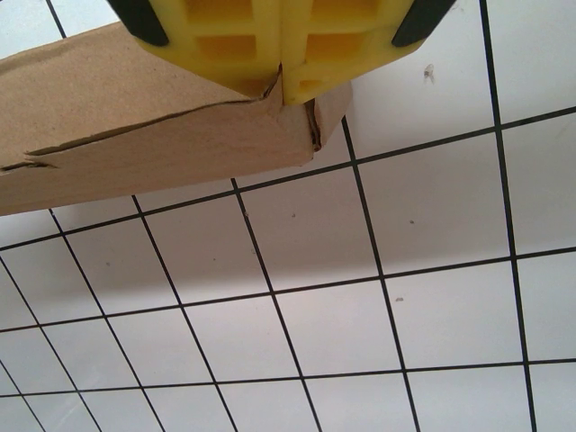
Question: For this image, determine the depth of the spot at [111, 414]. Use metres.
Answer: 0.445

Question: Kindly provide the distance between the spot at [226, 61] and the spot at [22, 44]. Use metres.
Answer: 0.324

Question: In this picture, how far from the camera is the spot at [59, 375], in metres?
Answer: 0.440

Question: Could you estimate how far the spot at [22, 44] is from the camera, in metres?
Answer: 0.293

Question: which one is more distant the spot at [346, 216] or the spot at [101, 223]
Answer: spot at [101, 223]

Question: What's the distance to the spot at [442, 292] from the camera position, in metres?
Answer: 0.291

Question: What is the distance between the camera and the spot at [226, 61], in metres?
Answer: 0.072

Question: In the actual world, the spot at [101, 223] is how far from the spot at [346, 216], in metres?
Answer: 0.235

